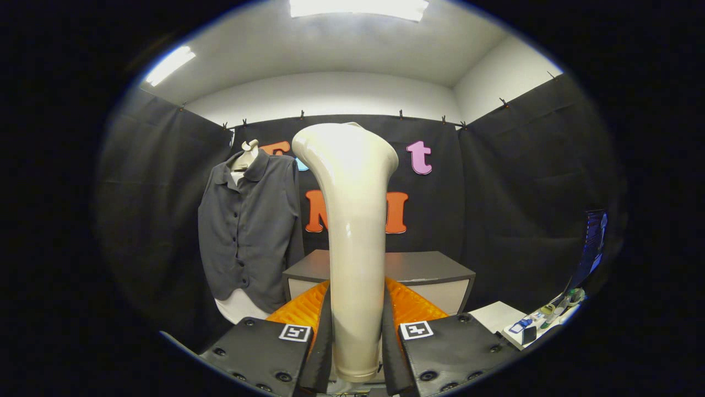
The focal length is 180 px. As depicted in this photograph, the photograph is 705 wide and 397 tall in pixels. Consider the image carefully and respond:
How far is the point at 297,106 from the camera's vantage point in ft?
5.13

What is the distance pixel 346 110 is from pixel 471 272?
183.4 centimetres

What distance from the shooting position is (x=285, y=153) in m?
1.31

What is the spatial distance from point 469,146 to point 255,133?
1.89 metres

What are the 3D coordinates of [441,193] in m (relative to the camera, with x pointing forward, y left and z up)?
(1.283, -0.635, 0.106)

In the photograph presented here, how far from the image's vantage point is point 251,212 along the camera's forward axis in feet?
1.83

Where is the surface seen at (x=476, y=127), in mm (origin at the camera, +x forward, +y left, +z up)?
(1115, -965, 742)

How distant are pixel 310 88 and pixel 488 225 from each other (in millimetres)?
2348

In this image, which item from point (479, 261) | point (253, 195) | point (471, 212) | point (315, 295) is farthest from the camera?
point (471, 212)

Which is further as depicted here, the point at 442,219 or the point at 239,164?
the point at 442,219

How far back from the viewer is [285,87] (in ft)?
5.26

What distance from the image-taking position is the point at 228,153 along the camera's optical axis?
132.3 centimetres

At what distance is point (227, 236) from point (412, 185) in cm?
120.4

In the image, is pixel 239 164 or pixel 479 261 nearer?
pixel 239 164

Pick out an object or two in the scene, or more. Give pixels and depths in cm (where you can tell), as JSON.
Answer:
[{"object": "cream garment steamer", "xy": [352, 231]}, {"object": "white table", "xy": [502, 317]}, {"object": "white mannequin torso", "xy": [244, 157], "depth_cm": 61.2}, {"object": "lit screen", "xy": [592, 245]}, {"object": "low grey cabinet", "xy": [418, 271], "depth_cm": 51.6}, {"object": "dark grey button-up shirt", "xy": [248, 226], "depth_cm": 54.7}]

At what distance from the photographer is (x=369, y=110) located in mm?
1628

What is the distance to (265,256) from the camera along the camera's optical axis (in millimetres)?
528

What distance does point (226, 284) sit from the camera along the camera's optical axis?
49.8 cm
